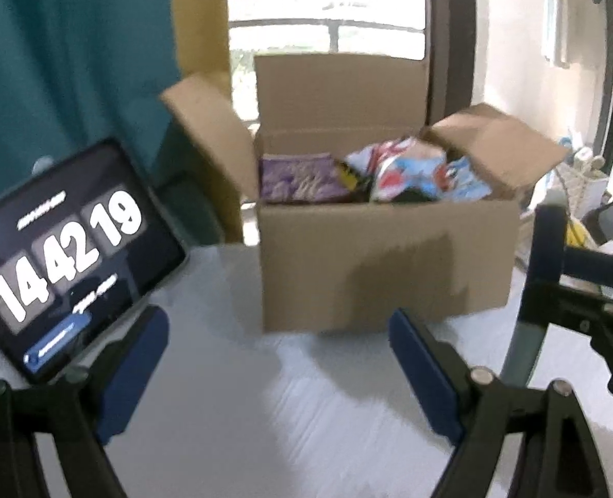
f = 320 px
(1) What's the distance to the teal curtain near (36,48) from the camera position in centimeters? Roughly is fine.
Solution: Looks like 17 cm.
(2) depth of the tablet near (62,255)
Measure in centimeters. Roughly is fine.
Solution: Estimated at 24 cm.
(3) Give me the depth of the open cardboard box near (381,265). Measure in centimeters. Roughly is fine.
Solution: Approximately 26 cm.
